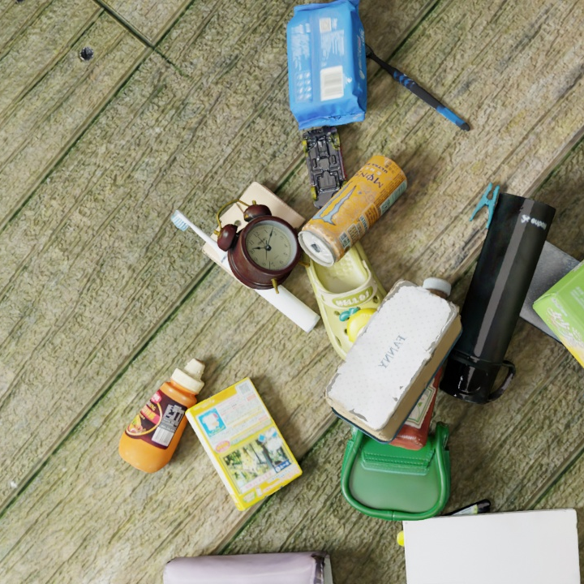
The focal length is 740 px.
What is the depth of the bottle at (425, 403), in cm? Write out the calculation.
Edge pixels: (443, 279), (407, 448)
Actual size across the line of sight ≈ 20.5 cm
Apparent size = √((443 - 407)² + (448 - 279)²) = 173 px
Depth = focal length · actual size / apparent size = 740 · 20.5 / 173 = 87.7 cm
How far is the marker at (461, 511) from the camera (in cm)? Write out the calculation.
Edge pixels: (396, 541), (491, 503)
Actual size across the line of sight ≈ 12.6 cm
Apparent size = √((491 - 396)² + (541 - 503)²) = 102 px
Depth = focal length · actual size / apparent size = 740 · 12.6 / 102 = 91.4 cm
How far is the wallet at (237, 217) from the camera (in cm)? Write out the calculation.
Edge pixels: (281, 199), (217, 265)
Actual size across the line of sight ≈ 11.7 cm
Apparent size = √((281 - 217)² + (265 - 199)²) = 92 px
Depth = focal length · actual size / apparent size = 740 · 11.7 / 92 = 94.1 cm
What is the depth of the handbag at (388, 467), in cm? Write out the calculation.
Edge pixels: (341, 471), (450, 471)
Actual size across the line of sight ≈ 13.2 cm
Apparent size = 450 - 341 = 109 px
Depth = focal length · actual size / apparent size = 740 · 13.2 / 109 = 89.6 cm
